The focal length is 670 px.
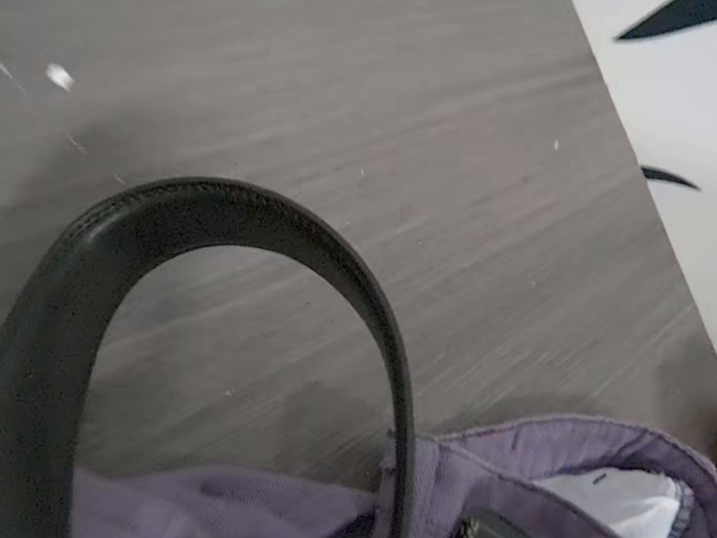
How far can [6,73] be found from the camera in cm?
24.1

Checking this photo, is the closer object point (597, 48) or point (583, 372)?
point (583, 372)

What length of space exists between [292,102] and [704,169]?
0.381m

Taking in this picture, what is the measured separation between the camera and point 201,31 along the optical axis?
11.99 inches

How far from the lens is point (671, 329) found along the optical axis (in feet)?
1.595

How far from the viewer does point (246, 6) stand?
1.074 feet

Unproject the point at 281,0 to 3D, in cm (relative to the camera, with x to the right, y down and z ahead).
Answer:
(-3.9, -11.9, 34.2)

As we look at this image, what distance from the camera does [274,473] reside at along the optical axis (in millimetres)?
235

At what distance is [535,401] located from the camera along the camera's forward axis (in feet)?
1.200

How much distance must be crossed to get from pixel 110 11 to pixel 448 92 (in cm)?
19.8

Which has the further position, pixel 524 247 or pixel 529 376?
pixel 524 247

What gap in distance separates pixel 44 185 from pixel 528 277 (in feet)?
0.873

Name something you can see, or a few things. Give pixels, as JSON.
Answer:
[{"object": "belt", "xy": [235, 205]}]

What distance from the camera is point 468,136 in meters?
0.405

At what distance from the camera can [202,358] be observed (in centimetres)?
25.0

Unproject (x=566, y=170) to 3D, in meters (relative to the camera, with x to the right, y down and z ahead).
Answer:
(0.135, -0.057, 0.461)

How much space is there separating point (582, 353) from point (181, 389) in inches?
10.30

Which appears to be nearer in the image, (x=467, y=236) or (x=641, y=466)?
(x=641, y=466)
